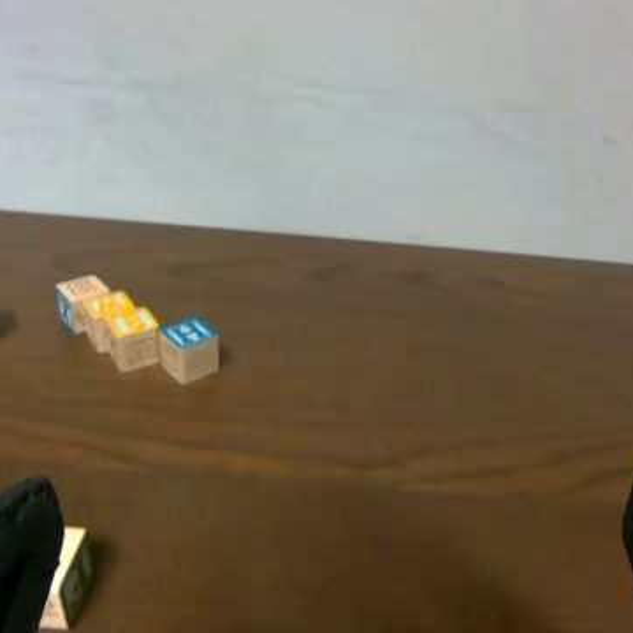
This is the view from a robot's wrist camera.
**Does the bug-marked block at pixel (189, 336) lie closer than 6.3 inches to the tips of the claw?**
no

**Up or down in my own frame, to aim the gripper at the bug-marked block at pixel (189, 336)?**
down

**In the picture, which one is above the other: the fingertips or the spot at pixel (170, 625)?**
the fingertips

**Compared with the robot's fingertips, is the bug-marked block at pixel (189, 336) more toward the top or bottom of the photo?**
top

